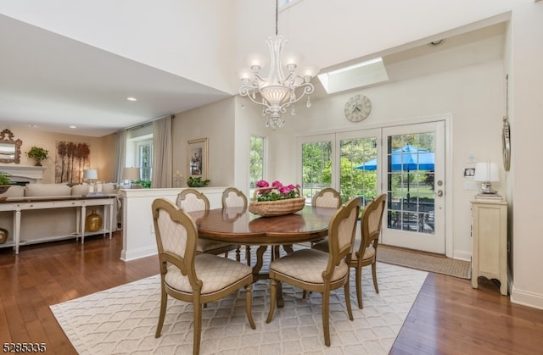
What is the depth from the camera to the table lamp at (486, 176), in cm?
286.7
